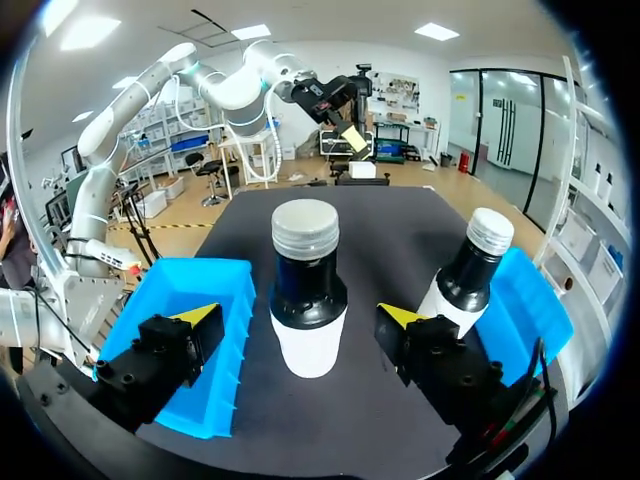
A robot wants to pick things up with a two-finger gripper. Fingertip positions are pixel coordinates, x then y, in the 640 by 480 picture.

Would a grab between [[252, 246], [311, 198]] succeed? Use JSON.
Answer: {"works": false, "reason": "misses"}

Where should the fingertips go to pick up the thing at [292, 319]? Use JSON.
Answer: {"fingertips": [[258, 264], [353, 260]]}

